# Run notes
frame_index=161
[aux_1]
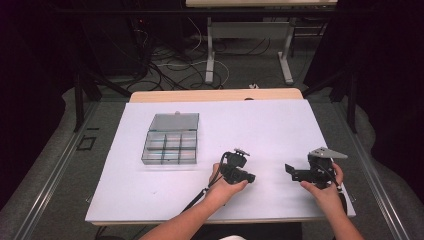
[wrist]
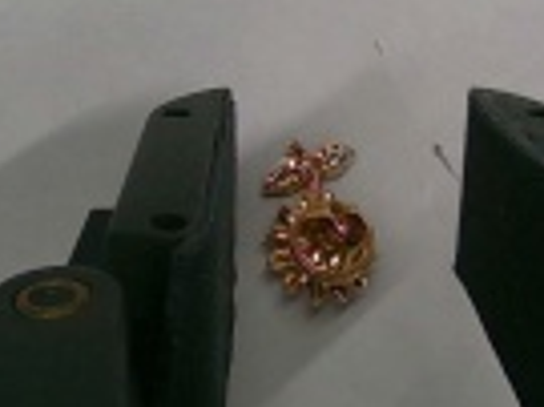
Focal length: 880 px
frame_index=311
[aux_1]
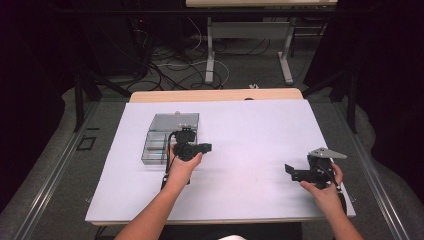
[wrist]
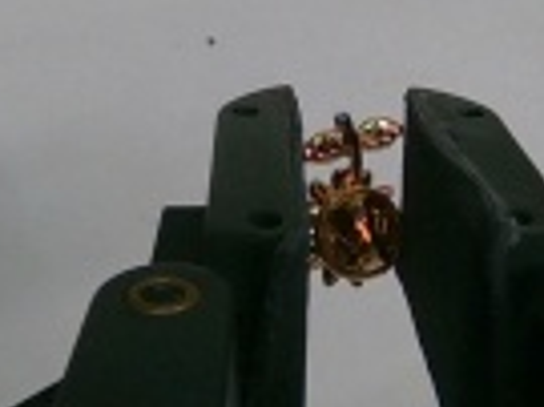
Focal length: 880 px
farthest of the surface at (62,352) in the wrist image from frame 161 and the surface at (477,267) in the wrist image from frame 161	the surface at (477,267) in the wrist image from frame 161
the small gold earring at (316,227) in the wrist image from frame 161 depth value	11.5 cm
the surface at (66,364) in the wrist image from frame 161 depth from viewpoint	6.4 cm
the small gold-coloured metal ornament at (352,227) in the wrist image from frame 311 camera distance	10.5 cm
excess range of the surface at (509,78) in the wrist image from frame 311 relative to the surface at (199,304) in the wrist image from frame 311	16.5 cm
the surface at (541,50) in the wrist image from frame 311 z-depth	24.7 cm
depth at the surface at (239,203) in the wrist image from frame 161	11.3 cm
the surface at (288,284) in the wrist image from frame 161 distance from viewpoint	11.3 cm
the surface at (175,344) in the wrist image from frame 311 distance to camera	6.9 cm
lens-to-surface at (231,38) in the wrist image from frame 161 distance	11.7 cm
